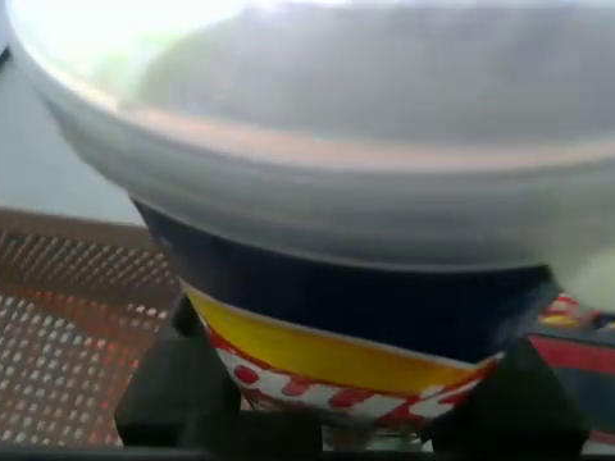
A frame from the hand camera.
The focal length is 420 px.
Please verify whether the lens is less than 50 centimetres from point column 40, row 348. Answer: yep
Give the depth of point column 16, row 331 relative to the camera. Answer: 31.9 centimetres
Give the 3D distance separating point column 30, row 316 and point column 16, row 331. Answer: 1.4 centimetres
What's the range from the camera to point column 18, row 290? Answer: 33.3 centimetres
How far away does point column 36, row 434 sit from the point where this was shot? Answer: 28.3 centimetres
